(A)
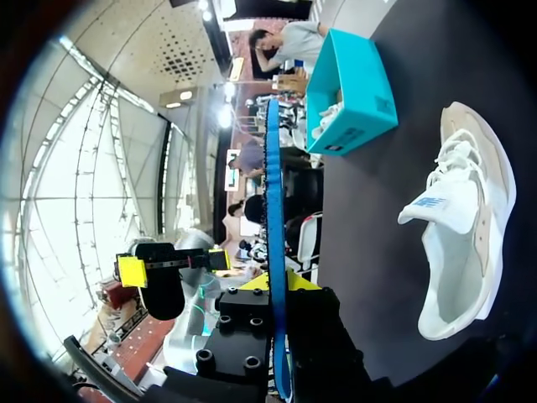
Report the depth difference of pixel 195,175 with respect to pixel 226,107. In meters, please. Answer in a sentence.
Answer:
My estimate is 0.87 m.
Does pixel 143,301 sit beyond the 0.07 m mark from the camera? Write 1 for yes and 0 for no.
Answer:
1
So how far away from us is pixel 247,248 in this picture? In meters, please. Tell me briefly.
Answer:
Roughly 3.21 m from the viewpoint.
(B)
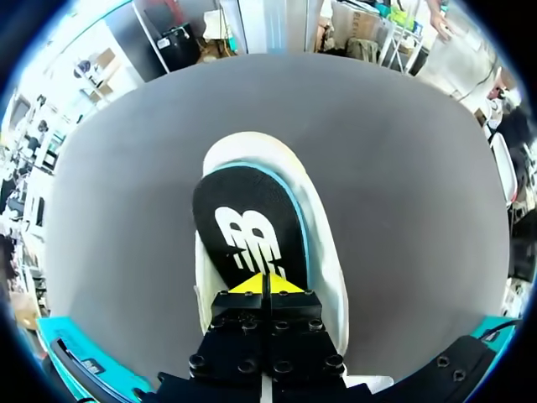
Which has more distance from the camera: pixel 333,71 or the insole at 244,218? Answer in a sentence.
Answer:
I think pixel 333,71.
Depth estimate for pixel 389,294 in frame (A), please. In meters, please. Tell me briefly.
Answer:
0.31 m or so.
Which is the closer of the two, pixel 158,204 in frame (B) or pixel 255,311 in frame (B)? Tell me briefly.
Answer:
Pixel 255,311 in frame (B), I think.
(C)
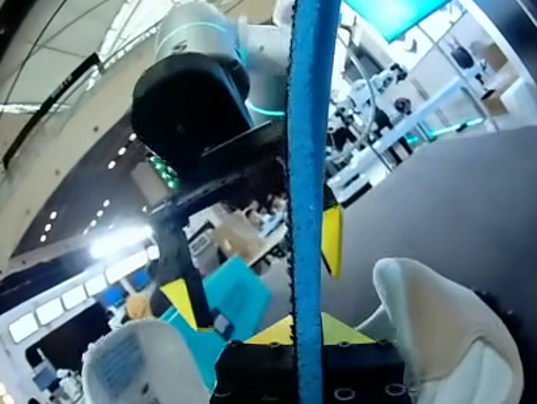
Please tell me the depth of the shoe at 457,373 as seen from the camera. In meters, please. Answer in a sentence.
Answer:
That's 0.06 m.
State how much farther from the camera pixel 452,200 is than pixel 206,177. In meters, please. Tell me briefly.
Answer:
by 0.16 m
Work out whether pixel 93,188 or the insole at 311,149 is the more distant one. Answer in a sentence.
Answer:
Pixel 93,188 is further.
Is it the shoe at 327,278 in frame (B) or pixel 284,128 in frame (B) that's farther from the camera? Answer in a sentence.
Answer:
Pixel 284,128 in frame (B) is further away.
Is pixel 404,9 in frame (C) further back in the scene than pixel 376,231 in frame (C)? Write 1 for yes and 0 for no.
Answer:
1
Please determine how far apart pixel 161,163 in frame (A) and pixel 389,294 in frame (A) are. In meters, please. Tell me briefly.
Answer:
roughly 7.25 m
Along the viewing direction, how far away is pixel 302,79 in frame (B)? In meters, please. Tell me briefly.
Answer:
About 0.25 m.
